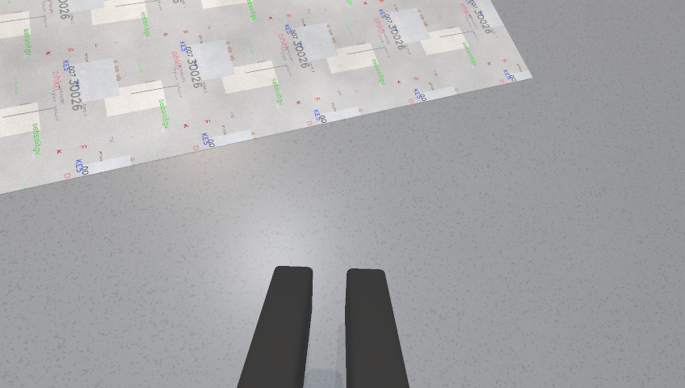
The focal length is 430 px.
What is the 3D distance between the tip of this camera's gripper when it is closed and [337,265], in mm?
45

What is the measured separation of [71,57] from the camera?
0.22 meters

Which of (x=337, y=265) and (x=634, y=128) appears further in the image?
(x=634, y=128)

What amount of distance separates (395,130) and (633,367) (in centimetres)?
15.6

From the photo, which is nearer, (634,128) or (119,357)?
(119,357)

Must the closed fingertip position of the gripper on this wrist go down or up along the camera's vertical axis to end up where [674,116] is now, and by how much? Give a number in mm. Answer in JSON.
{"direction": "up", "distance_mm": 79}

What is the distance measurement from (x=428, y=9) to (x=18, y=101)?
22.4 cm

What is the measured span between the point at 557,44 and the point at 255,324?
23.6cm

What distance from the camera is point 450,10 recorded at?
0.26 m

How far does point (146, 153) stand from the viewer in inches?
7.99

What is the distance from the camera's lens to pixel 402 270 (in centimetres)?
19.7

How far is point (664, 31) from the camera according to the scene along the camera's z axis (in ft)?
0.91

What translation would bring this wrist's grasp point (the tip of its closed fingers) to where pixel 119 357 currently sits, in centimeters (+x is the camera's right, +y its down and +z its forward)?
(-8.4, 3.1, 2.0)

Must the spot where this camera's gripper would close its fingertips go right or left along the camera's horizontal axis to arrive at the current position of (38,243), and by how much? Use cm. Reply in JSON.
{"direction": "left", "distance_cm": 12.5}

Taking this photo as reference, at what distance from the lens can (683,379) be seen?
0.20 meters

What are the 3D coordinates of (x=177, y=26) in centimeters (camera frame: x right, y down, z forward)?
(-8.9, -9.1, 23.1)

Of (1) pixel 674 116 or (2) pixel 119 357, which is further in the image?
(1) pixel 674 116

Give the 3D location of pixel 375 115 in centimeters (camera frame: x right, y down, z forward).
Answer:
(1.7, -4.2, 22.6)

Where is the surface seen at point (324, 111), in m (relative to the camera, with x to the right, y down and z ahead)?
(-0.009, -0.043, 0.223)

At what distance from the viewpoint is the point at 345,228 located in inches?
7.93

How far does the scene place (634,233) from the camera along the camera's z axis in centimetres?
21.9

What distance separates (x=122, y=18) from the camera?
229 mm

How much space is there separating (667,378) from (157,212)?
0.24 m

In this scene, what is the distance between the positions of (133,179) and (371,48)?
0.14 metres

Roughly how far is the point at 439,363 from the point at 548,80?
0.17 meters
